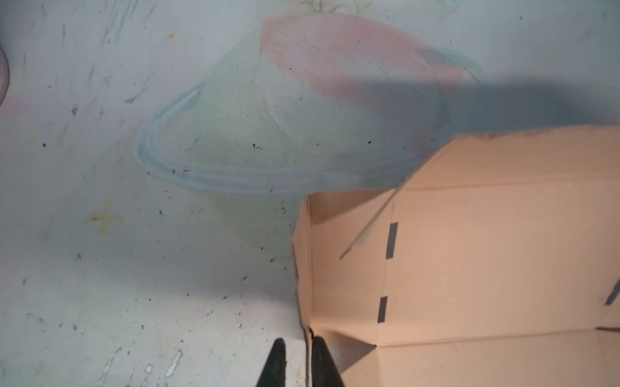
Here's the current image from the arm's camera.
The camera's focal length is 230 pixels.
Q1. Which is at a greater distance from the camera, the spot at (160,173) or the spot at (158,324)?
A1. the spot at (160,173)

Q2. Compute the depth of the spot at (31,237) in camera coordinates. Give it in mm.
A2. roughly 151 millimeters

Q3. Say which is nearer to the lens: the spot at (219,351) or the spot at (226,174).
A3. the spot at (219,351)

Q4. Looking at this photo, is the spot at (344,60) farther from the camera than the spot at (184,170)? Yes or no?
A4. yes

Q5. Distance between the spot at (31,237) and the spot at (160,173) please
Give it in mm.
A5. roughly 99 millimeters

